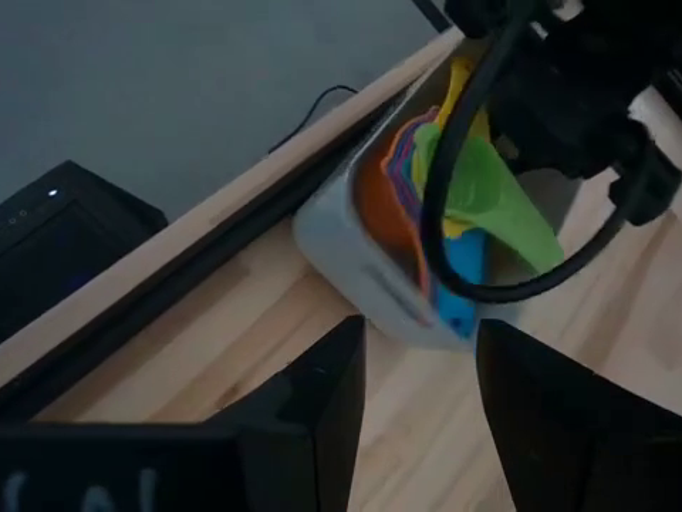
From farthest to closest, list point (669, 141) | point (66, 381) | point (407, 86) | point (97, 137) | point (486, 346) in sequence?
1. point (97, 137)
2. point (669, 141)
3. point (407, 86)
4. point (66, 381)
5. point (486, 346)

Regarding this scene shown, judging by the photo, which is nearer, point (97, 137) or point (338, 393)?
point (338, 393)

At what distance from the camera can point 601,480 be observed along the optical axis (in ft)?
0.175

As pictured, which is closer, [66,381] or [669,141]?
[66,381]

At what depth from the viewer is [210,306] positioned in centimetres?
30.5

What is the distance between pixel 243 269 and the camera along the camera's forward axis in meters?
0.318

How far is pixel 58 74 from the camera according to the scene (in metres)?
1.280

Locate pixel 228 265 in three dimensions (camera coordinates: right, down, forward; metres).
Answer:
(-0.074, 0.006, 0.315)

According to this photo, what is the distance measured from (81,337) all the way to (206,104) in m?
1.223

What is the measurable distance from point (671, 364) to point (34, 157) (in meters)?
1.377

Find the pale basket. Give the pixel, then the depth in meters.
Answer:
(355, 242), 0.248 meters

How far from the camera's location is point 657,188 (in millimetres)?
235

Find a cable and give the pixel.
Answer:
(434,214)

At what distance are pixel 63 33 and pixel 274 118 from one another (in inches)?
23.17

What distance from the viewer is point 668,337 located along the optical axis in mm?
414

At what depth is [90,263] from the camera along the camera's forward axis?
24.69 inches

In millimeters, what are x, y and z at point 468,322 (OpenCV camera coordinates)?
(77, 40, 270)

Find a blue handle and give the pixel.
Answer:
[462,259]

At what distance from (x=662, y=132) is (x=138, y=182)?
3.863 ft

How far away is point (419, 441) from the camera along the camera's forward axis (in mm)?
320
